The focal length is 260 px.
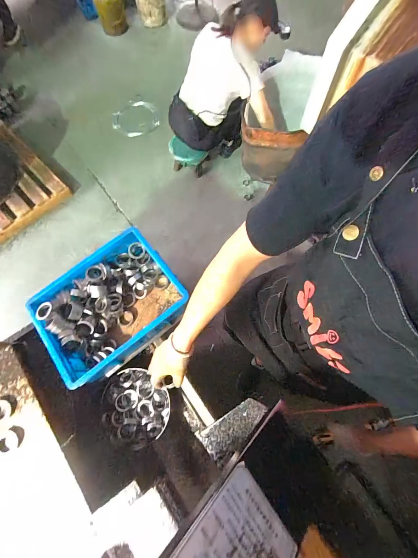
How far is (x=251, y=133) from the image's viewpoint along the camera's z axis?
4.716ft

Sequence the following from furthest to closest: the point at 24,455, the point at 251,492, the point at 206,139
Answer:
1. the point at 206,139
2. the point at 24,455
3. the point at 251,492

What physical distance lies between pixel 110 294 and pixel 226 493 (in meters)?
0.571

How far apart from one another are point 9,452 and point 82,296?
0.359 m

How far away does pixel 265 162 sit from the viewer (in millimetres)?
1595

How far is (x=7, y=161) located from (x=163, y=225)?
1063 mm

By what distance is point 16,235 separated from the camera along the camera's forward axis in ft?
5.466

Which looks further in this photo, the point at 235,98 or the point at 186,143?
the point at 186,143

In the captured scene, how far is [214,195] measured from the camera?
182.2 centimetres

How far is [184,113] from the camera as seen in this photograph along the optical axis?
1.464 metres

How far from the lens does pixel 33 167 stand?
5.809 ft

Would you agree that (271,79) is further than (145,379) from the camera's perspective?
Yes

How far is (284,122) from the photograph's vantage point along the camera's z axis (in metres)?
1.578

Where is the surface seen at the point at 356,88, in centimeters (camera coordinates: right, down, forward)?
(13.4, -17.3, 23.8)

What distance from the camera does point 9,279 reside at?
1757 mm

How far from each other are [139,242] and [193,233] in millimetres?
968

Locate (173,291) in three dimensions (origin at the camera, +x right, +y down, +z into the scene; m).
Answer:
(-0.102, 0.037, 0.757)

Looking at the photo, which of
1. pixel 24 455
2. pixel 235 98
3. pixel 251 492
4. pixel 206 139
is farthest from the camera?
pixel 206 139

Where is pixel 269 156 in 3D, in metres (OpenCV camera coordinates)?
(0.360, -0.729, 1.557)

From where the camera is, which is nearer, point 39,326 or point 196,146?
point 39,326

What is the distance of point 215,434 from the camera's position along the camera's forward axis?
2.072 feet

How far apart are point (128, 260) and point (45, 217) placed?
131.7cm

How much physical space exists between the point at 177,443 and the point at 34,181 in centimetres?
182.1
